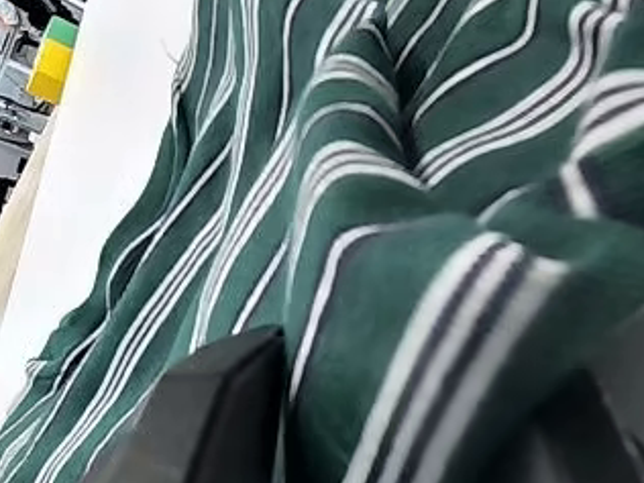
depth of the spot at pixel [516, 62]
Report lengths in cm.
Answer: 10.8 centimeters
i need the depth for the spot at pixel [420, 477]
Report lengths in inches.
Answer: 2.6 inches
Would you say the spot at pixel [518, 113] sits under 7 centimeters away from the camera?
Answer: No
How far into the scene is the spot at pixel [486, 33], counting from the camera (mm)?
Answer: 116 millimeters
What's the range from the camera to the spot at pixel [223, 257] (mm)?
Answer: 158 millimeters
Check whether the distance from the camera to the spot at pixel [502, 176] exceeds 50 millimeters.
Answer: Yes
